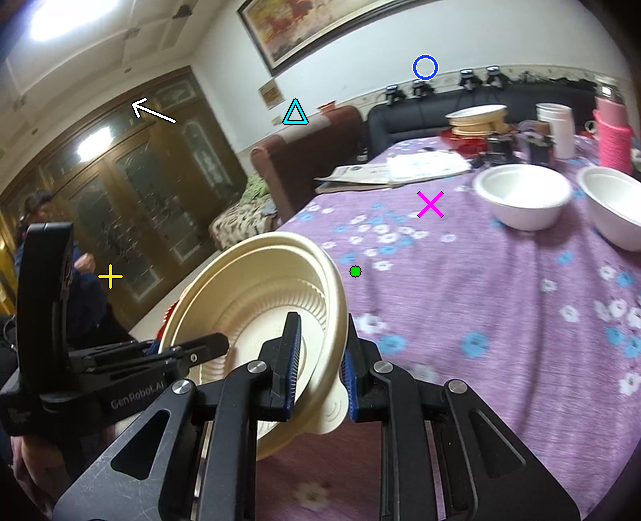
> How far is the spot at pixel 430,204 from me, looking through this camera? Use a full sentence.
Relative to the camera, the spot at pixel 430,204 sits at a depth of 32.8 cm.
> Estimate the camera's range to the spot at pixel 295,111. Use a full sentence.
The picture puts the spot at pixel 295,111 at a depth of 206.5 cm.
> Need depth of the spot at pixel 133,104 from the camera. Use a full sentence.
The spot at pixel 133,104 sits 189.3 cm from the camera.
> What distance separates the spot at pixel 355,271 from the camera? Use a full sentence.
The spot at pixel 355,271 lies at roughly 28.0 cm from the camera.
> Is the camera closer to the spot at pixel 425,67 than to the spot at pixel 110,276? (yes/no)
Yes
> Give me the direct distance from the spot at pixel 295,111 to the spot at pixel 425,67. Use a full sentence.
Measured in 3D, the distance from the spot at pixel 295,111 to the spot at pixel 425,67 is 132.8 cm.
